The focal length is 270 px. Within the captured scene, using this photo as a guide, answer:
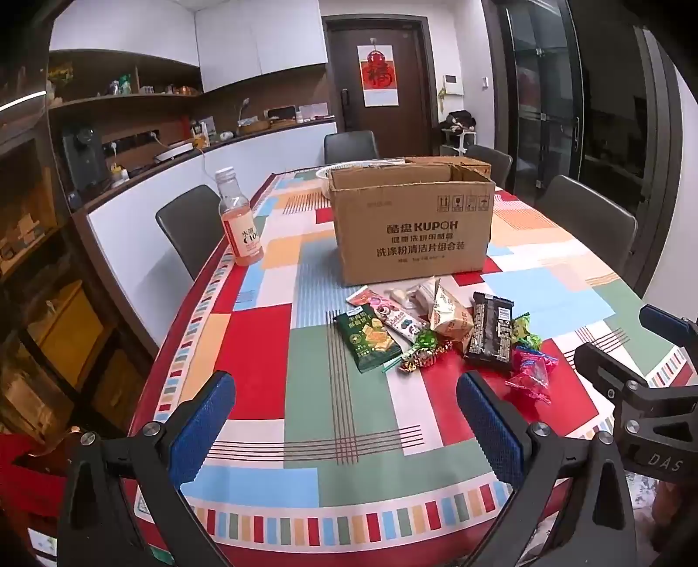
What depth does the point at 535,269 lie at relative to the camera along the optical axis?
0.392 metres

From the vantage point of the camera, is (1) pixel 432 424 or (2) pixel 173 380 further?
(2) pixel 173 380

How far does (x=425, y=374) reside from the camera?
0.274 meters

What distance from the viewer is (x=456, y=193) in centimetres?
31.6

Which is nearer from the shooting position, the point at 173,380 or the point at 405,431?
the point at 405,431

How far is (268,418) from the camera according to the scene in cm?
25.0

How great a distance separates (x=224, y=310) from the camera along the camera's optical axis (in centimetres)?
40.1

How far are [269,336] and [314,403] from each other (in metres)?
0.125

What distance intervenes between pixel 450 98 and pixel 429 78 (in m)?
0.284

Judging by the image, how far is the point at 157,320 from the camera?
934mm

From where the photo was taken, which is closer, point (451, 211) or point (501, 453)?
point (501, 453)

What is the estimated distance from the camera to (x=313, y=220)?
643mm

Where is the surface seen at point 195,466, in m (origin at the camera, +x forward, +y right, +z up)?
(0.066, -0.050, -0.057)

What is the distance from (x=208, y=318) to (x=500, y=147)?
226.8cm

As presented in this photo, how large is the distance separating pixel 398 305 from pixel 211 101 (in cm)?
255.6

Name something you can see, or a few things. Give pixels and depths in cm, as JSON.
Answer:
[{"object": "pink drink bottle", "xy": [240, 217], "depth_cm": 45.4}, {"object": "dark chocolate bar wrapper", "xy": [491, 331], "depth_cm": 28.5}, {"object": "pink sachet", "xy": [530, 375], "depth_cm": 21.4}, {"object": "tan packet", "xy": [451, 314], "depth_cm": 27.9}, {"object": "green cracker packet", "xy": [368, 339], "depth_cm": 30.7}, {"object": "colourful tablecloth", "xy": [305, 458], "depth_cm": 21.4}]

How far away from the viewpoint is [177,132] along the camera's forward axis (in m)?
1.610

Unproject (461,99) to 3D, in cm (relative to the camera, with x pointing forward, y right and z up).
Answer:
(187.5, 111.0, 189.3)
